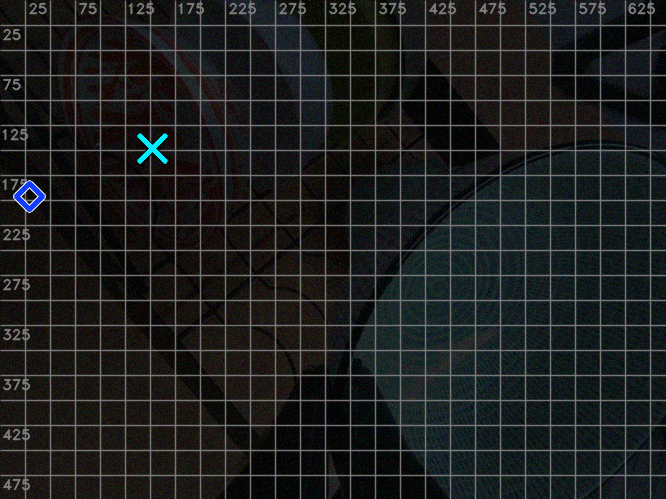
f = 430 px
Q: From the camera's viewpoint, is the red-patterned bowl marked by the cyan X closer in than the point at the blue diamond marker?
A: No.
